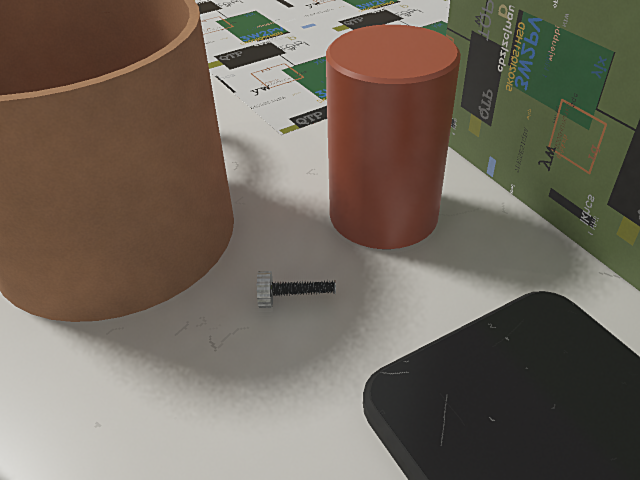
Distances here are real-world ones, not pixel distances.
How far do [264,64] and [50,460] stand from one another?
237 mm

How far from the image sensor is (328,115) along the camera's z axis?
0.191 metres

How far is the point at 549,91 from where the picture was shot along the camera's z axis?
19.6 cm

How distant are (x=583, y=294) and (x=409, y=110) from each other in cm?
8.5

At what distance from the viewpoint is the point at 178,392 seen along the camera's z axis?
168mm

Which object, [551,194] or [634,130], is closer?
[634,130]

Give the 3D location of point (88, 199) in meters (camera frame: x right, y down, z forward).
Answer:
(-0.063, -0.011, 0.159)

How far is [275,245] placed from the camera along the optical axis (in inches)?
8.41

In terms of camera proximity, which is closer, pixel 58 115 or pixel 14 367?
pixel 58 115

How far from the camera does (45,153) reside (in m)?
0.147

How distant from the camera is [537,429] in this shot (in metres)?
0.147

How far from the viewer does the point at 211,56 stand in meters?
0.336

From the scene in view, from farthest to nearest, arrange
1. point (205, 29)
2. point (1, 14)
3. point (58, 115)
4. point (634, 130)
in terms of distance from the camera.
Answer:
point (205, 29) > point (1, 14) > point (634, 130) > point (58, 115)

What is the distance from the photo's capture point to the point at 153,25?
0.205 metres

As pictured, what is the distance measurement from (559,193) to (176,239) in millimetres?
134

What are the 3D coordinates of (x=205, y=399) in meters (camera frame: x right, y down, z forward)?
(-0.033, 0.046, 0.166)

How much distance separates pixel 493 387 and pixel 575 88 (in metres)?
0.099
